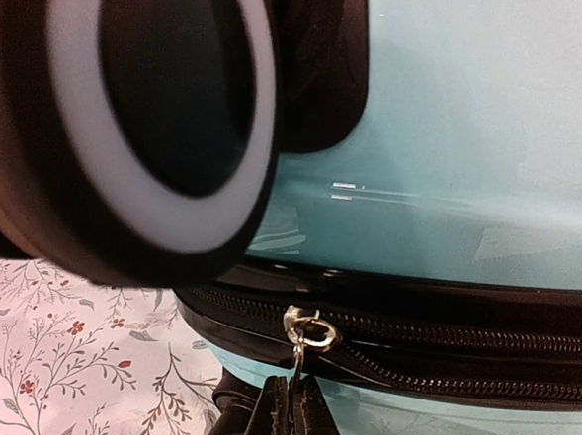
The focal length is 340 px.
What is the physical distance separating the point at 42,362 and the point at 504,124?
33.4 centimetres

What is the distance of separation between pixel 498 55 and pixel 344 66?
0.105 feet

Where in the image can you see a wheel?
[157,130]

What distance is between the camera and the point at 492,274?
0.216 ft

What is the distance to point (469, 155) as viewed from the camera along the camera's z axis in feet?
0.20

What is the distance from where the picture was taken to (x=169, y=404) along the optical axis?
7.31 inches

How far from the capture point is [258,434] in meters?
0.06

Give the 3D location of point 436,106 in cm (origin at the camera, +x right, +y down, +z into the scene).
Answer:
(2.9, -2.2, 6.1)

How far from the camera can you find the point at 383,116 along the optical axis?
65 millimetres

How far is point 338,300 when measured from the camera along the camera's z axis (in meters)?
0.08

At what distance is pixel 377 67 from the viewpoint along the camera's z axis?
0.06 meters

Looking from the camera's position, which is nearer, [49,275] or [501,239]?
[501,239]

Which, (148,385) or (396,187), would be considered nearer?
(396,187)

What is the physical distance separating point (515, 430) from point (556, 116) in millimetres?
87

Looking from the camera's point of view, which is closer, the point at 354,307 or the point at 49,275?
the point at 354,307

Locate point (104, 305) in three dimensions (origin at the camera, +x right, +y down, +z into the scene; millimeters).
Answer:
(-182, 86, 287)

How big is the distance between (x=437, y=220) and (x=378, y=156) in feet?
0.06

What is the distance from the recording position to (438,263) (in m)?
0.07
